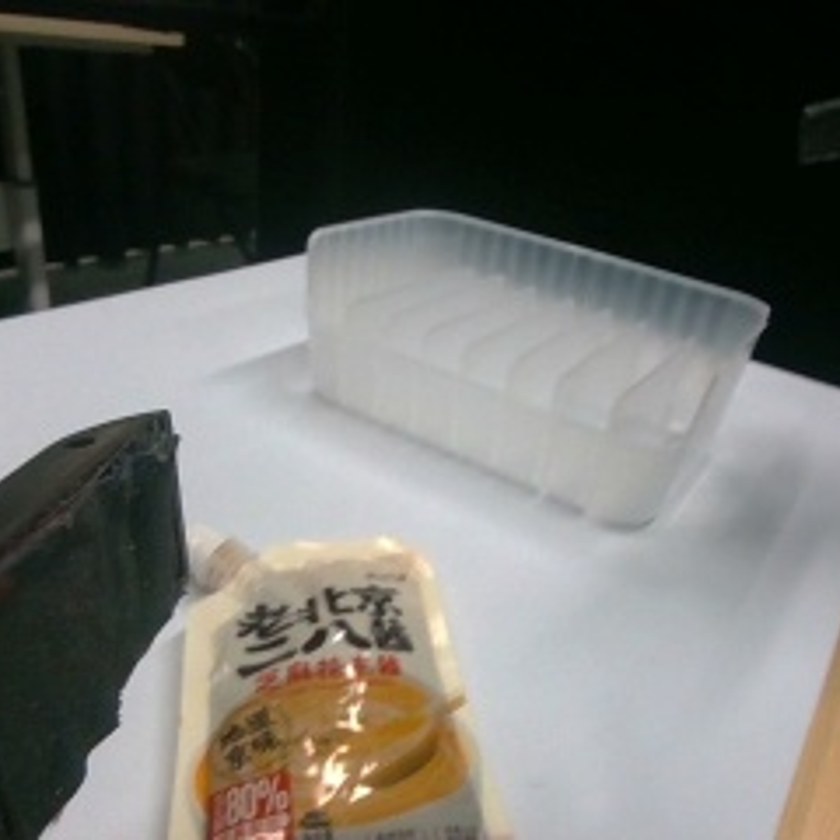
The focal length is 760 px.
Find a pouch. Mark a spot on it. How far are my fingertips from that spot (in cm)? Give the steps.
Where the fingertips would meet: at (537, 471), depth ~ 11.4 cm
Pouch: at (334, 698), depth ~ 23.3 cm
Ahead = object depth - fingertip depth = 23.3 - 11.4 = 11.9 cm
Right of the fingertips ~ -5.2 cm
Down from the fingertips ~ 7.8 cm
Distance = sqrt(ahead**2 + right**2 + down**2) = sqrt(11.9**2 + (-5.2)**2 + 7.8**2) = 15.1 cm
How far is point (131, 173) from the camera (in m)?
2.32
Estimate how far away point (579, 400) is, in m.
0.36
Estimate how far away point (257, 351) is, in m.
0.49
